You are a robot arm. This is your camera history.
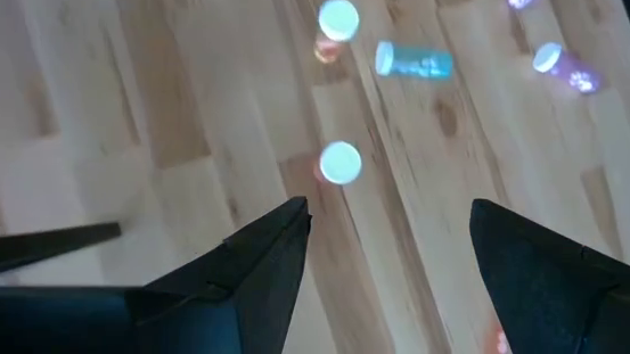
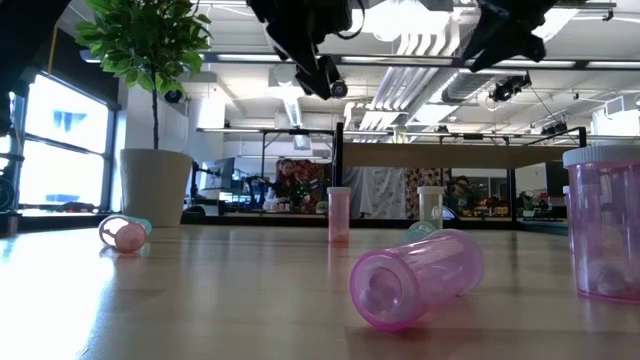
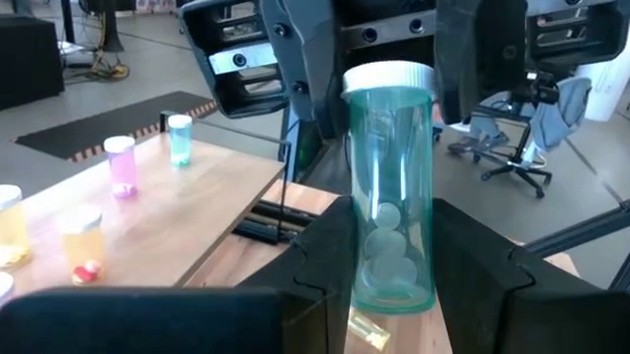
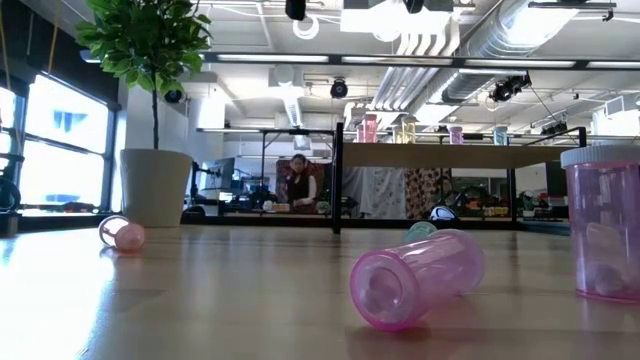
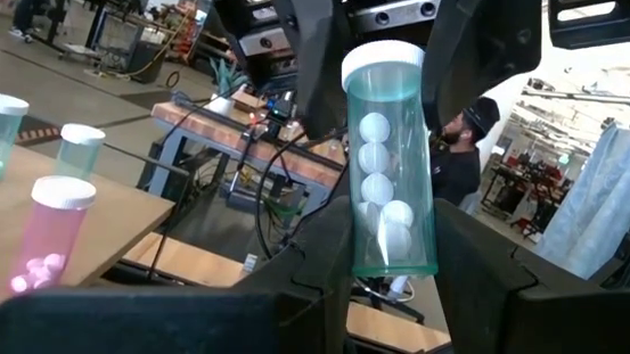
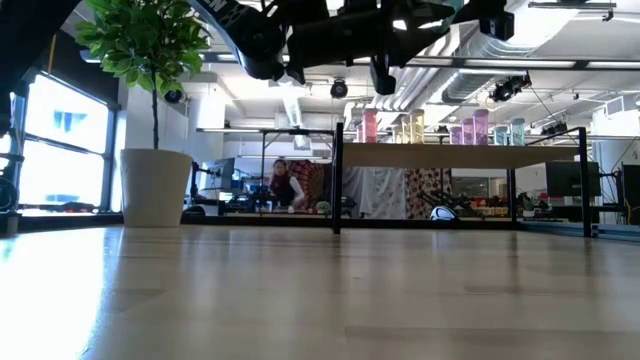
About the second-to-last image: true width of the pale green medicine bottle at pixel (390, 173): 22 mm
